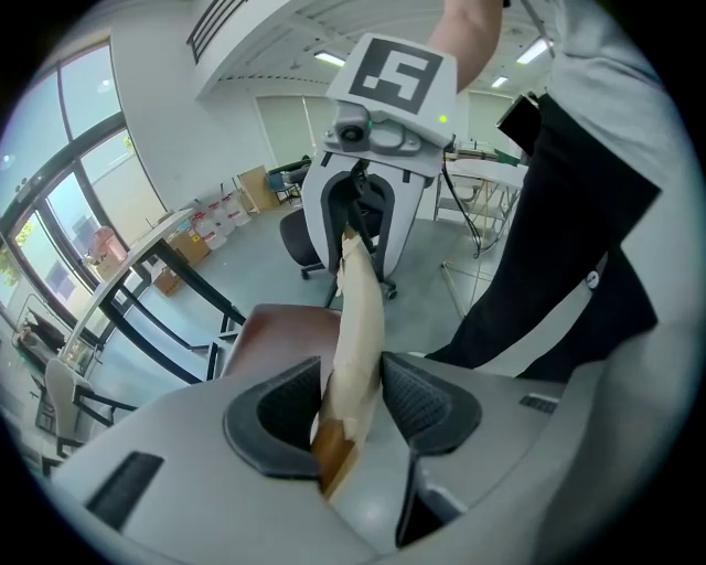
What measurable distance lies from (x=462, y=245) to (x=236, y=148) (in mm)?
3810

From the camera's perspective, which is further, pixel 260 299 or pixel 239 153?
pixel 239 153

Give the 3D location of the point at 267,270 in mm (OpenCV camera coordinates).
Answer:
(-715, -63, 1357)

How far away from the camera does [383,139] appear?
109mm

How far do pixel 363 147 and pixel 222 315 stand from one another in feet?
4.750

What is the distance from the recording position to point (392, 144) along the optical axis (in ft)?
0.358

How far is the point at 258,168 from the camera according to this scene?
8.895 ft

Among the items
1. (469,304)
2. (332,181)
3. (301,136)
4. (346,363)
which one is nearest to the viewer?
(346,363)

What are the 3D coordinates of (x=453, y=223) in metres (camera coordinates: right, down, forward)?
(0.971, -0.511, 1.362)

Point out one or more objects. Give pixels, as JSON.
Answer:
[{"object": "banana", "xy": [360, 320]}]

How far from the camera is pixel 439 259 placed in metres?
1.065

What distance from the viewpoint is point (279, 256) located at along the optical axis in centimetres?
148.9

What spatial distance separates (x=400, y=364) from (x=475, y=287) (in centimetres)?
106.2

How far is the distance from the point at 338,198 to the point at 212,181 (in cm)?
339.6

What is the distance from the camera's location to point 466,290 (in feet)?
2.804

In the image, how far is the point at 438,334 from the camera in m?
0.724

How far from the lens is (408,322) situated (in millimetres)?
803

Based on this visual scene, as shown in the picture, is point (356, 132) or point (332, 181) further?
point (332, 181)
